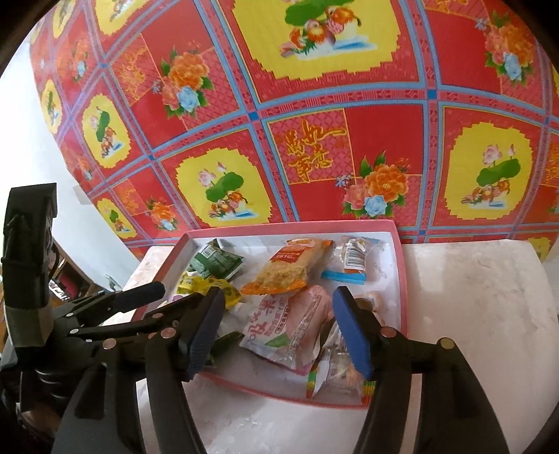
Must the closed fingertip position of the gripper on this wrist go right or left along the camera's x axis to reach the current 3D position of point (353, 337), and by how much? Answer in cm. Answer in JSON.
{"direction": "right", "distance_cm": 3.0}

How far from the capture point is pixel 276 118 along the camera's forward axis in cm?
16.2

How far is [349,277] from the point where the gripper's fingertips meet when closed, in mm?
78

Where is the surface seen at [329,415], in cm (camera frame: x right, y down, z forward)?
(3.7, 13.8, 11.6)

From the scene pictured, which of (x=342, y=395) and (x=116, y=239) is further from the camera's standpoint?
(x=116, y=239)

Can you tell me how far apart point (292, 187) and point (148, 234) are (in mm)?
301

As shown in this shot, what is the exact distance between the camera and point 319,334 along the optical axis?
138mm

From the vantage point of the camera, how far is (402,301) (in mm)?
146

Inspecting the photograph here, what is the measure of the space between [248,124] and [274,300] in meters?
0.15

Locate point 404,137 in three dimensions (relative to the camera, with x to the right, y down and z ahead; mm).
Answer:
(101, -78, 141)

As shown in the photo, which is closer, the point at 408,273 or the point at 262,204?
the point at 408,273

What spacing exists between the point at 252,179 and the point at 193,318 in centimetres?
16.1

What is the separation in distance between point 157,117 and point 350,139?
0.647ft

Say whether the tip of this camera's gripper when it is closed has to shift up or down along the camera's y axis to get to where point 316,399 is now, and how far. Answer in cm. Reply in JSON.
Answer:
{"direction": "down", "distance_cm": 8.6}

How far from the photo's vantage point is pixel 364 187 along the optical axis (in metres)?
0.19

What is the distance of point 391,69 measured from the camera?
4.14 inches

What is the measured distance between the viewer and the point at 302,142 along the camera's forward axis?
17.3cm

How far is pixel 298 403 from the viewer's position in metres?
0.11

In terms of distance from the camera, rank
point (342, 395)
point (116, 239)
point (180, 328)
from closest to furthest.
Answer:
point (180, 328), point (342, 395), point (116, 239)

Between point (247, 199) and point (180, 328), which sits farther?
point (247, 199)

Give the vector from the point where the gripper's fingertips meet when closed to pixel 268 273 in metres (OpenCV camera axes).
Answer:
(-0.011, -0.003, 0.050)

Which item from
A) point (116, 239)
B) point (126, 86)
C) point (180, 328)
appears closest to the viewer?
point (180, 328)

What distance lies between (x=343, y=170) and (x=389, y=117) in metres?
0.06

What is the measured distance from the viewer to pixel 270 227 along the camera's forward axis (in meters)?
0.26

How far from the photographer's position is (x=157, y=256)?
338mm

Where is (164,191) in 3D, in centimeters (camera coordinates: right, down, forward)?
(-15.8, -5.7, 25.9)

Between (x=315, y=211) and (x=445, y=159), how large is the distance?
143mm
